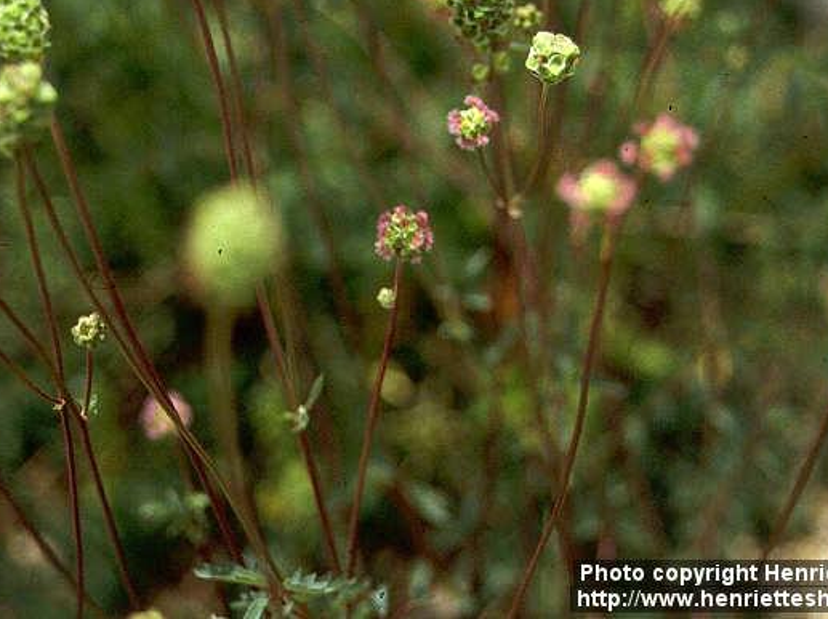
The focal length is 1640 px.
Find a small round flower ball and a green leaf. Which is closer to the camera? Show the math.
Small round flower ball: pixel (233, 245), depth ≈ 19.9 cm
Green leaf: pixel (229, 575), depth ≈ 24.2 cm
Comparison: 19.9 < 24.2
Closer: small round flower ball
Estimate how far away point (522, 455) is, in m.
0.36
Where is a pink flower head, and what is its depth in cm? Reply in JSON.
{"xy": [596, 194], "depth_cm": 20.9}
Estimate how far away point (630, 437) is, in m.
0.36
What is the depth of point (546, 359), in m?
0.33
